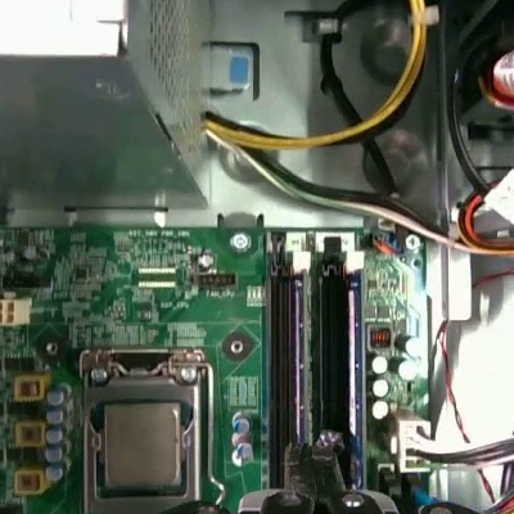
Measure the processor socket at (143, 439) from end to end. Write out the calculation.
Physical size: about 3.5 cm
Edge pixels: (143, 402), (143, 490)
Apparent size = 490 - 402 = 88 px
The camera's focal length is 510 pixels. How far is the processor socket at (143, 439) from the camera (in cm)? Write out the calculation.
Distance from the camera = focal length * physical size / apparent size = 510 * 3.5 / 88 = 20.3 cm
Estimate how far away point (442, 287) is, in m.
0.23
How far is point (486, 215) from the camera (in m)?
0.19
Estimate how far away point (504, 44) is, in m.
0.16
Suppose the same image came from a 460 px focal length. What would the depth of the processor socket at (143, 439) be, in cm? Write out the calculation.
Distance from the camera = focal length * physical size / apparent size = 460 * 3.5 / 88 = 18.3 cm
